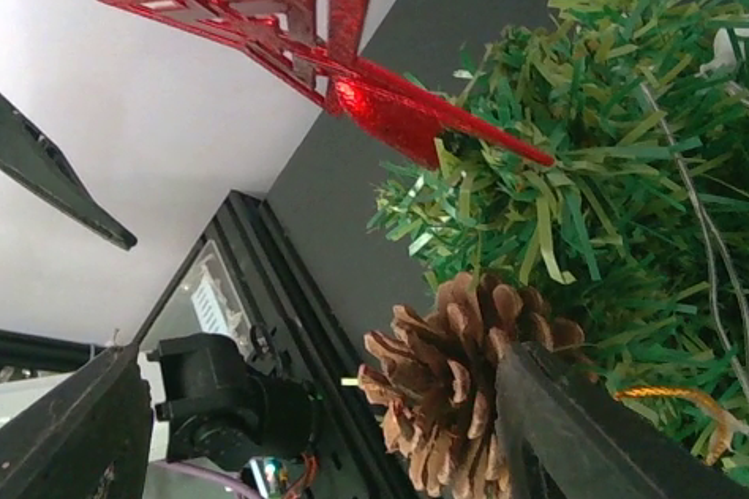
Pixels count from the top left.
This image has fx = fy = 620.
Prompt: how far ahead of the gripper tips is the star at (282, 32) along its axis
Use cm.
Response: 1.9 centimeters.

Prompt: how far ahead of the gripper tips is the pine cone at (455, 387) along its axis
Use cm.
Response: 0.8 centimeters.

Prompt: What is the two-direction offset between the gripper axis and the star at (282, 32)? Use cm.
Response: Left: 0.7 centimeters; up: 4.9 centimeters.

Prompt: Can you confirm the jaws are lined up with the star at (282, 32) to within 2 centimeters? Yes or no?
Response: No.

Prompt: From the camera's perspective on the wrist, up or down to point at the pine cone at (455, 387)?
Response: Down.

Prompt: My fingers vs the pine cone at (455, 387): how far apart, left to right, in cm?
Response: Right: 2.3 centimeters.

